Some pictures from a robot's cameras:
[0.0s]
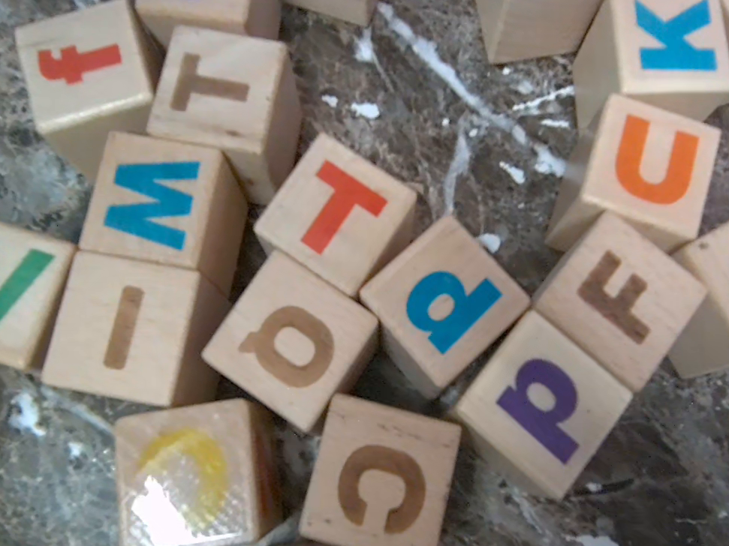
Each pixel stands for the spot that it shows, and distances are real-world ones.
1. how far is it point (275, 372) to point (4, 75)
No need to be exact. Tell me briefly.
About 139 mm apart.
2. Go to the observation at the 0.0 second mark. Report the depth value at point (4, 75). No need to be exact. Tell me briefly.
177 mm or so.
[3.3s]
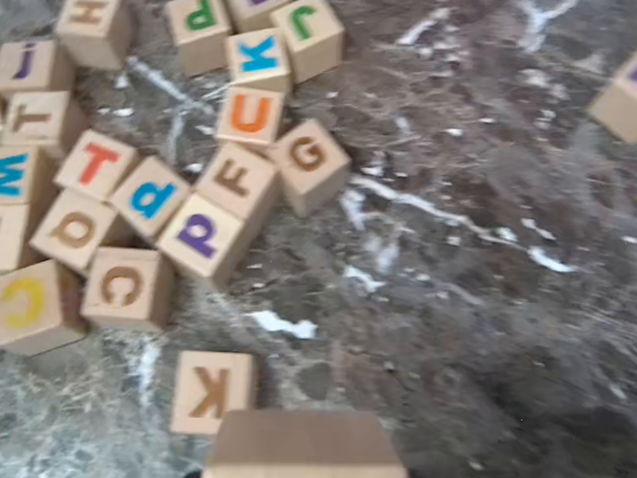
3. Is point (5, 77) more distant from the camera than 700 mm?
nope
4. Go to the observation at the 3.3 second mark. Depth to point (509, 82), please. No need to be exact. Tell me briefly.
Depth: 311 mm.
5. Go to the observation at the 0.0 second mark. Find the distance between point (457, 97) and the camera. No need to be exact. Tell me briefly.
The camera is 170 mm from point (457, 97).
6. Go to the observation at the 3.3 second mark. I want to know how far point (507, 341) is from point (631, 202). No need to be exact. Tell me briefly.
roughly 100 mm
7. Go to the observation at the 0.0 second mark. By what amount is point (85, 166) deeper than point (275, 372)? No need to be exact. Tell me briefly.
It's 37 mm deeper.
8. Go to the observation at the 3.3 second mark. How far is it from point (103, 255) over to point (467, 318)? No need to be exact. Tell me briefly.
175 mm or so.
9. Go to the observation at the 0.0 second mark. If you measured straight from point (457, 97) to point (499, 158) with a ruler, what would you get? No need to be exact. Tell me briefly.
About 24 mm.
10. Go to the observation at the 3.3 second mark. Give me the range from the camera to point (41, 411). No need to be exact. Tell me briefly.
Approximately 253 mm.
